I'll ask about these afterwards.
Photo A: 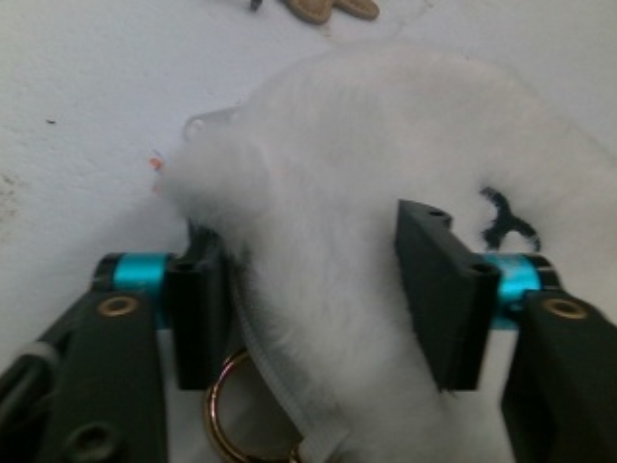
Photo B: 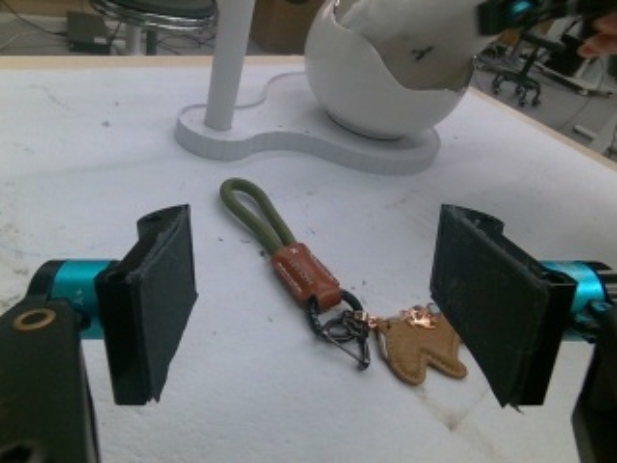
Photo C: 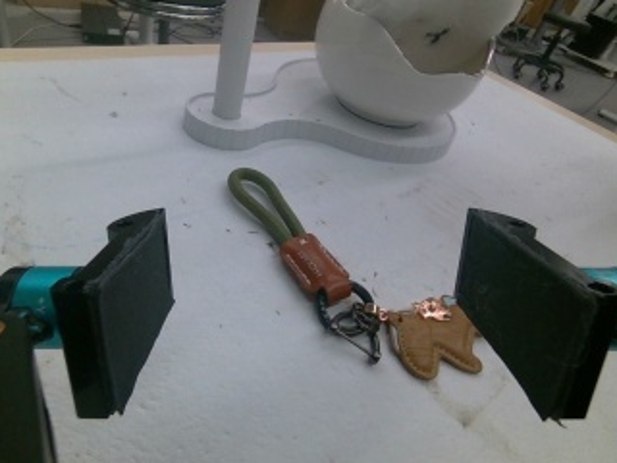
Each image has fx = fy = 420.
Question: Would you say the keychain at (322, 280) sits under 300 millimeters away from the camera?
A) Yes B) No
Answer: A

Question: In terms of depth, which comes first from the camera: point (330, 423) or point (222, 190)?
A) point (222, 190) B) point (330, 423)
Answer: B

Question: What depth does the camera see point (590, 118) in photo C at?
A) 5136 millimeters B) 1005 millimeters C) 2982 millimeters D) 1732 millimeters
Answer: C

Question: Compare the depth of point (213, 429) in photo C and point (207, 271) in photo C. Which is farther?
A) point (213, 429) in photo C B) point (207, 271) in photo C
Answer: B

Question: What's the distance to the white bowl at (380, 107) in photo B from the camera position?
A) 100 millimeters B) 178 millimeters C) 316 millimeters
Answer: C

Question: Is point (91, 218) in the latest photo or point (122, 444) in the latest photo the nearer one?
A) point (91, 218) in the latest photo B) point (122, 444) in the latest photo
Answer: B

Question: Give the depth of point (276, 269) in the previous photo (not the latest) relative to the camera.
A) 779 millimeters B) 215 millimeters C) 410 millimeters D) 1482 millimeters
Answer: B

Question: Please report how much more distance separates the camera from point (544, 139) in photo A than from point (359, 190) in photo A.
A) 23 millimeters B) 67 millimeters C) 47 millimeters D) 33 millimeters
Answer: D

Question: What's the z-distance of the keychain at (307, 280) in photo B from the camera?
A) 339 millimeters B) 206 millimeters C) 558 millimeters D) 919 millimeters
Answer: B

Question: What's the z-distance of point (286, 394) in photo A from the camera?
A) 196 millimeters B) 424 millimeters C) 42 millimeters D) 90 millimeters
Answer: D

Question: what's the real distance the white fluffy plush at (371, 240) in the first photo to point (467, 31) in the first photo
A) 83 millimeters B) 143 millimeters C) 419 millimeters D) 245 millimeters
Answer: B

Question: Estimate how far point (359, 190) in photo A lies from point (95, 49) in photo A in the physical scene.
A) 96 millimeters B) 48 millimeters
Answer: A

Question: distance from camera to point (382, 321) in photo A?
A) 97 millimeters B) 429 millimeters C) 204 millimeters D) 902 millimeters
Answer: A

